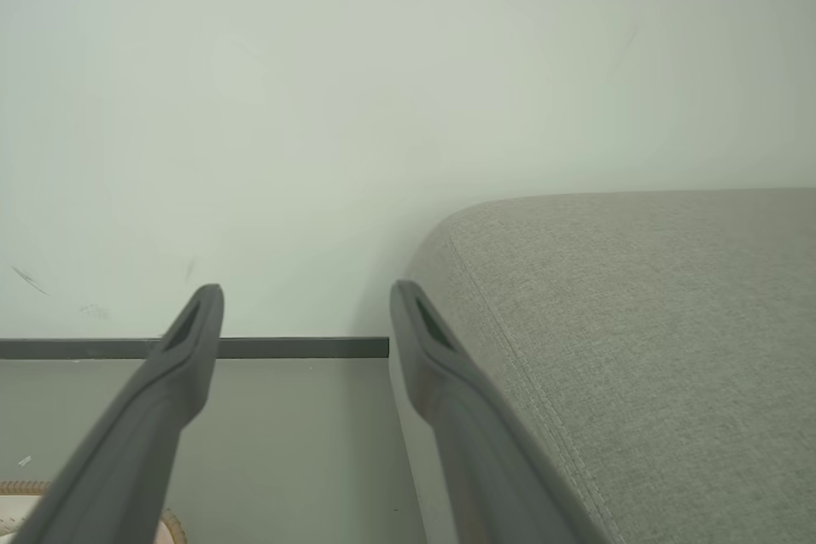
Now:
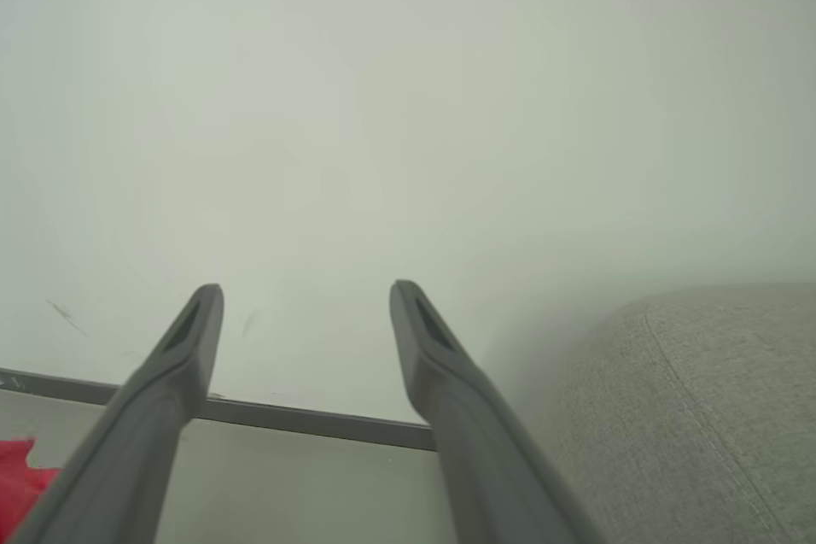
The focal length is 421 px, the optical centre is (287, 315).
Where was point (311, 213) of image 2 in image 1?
[232, 174]
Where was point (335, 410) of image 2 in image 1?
[266, 336]
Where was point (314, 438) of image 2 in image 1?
[252, 364]
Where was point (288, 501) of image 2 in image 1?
[235, 411]
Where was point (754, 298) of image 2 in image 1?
[512, 208]
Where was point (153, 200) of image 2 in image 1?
[102, 169]
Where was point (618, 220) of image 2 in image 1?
[445, 168]
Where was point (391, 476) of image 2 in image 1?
[314, 383]
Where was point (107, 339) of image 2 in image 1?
[65, 296]
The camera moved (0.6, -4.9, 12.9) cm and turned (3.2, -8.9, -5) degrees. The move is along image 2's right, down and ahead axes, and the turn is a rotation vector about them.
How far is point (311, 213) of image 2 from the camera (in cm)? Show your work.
In image 1: (232, 174)
Lens distortion: small
Corrected for the turn = (232, 174) rotated by (-3.2, 8.9, 5) degrees = (309, 199)
Shift in y = 199 - 213 = -14 px
Pixels from centre = 199 - 315 = -116 px
Depth = (focal length * move down - pixels from centre * move ahead) / shift = (421 * (-4.9) - (-116) * 12.9) / (-14) = (-2062.9 - (-1496.4)) / (-14) = -566.5 / (-14) = 40.5 cm
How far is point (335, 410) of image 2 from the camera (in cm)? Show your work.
In image 1: (266, 336)
Lens distortion: small
Corrected for the turn = (266, 336) rotated by (-3.2, 8.9, 5) degrees = (329, 361)
Shift in y = 361 - 410 = -49 px
Pixels from centre = 361 - 315 = 46 px
Depth = (focal length * move down - pixels from centre * move ahead) / shift = (421 * (-4.9) - 46 * 12.9) / (-49) = (-2062.9 - 593.4) / (-49) = -2656.3 / (-49) = 54.2 cm
